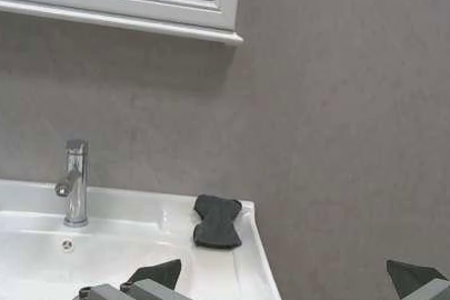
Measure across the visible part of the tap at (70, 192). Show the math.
Real size ≈ 19.4 cm
Endpoints: (70, 226), (72, 140)
Apparent size = √((72 − 70)² + (226 − 140)²) = 86 px
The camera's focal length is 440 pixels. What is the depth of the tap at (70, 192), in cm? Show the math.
Depth = focal length × real size ÷ apparent size = 440 × 19.4 ÷ 86 = 99.3 cm
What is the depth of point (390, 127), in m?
1.09
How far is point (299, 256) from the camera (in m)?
1.14
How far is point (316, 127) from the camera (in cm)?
106.7
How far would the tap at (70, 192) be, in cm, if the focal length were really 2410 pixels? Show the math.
Depth = focal length × real size ÷ apparent size = 2410 × 19.4 ÷ 86 = 543.7 cm
